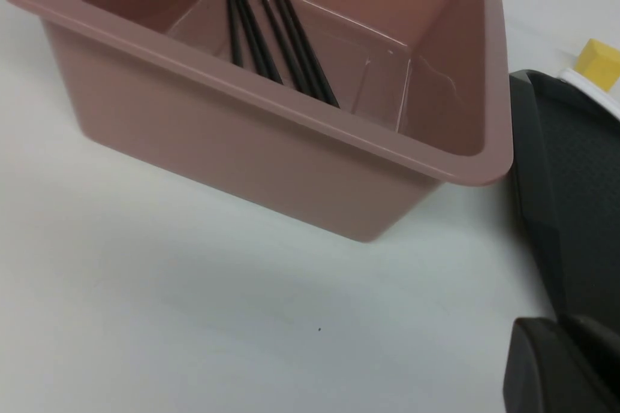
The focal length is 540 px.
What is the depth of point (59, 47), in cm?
20.9
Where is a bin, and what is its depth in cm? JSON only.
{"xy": [226, 144], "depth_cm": 23.9}
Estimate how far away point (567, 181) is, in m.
0.400
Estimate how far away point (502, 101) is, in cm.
27.0
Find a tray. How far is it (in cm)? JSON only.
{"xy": [617, 228], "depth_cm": 38.1}
